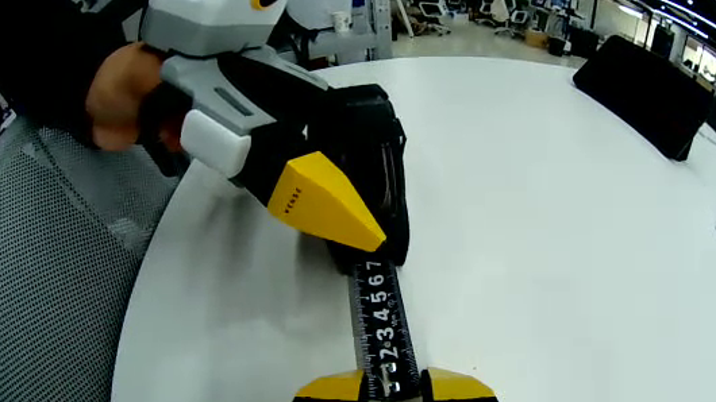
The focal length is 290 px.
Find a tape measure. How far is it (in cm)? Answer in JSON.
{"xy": [385, 354], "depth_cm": 11.7}
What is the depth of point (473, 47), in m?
2.88
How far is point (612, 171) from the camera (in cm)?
21.1
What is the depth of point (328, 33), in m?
0.88
